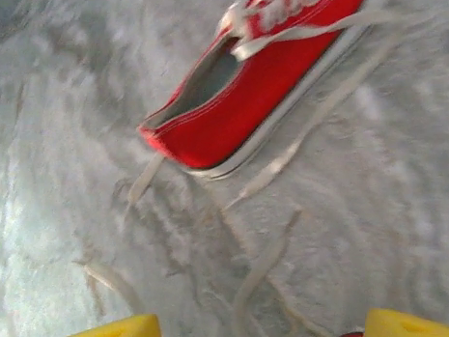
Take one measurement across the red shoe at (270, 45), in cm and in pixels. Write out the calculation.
Physical span ≈ 7.6 cm
Edge pixels: (232, 6), (310, 86)
Apparent span = √((310 - 232)² + (86 - 6)²) = 112 px
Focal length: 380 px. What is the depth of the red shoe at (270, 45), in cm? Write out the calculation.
Distance from the camera = focal length × physical span / apparent span = 380 × 7.6 / 112 = 25.8 cm
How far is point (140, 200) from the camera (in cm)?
32.2
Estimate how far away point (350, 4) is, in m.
0.253
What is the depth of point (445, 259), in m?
0.228
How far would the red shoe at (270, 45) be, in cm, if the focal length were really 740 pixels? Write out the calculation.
Distance from the camera = focal length × physical span / apparent span = 740 × 7.6 / 112 = 50.2 cm
